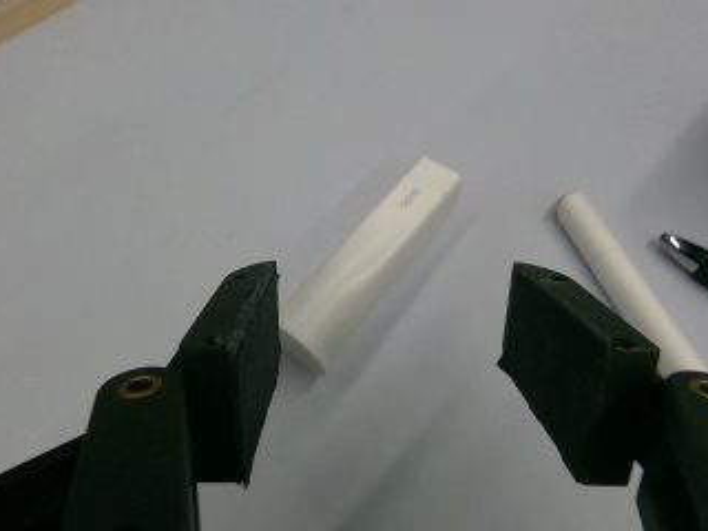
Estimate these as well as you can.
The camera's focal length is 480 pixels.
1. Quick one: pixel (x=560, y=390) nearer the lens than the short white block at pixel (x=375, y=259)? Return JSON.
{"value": true}
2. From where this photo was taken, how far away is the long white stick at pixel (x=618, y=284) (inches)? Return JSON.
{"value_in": 6.6}
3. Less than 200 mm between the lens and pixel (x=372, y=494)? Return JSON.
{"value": true}
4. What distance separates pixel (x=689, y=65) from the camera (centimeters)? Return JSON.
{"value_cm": 23.1}
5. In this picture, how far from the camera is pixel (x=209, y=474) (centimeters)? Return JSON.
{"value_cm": 7.3}
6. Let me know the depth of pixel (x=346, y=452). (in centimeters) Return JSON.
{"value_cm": 15.4}
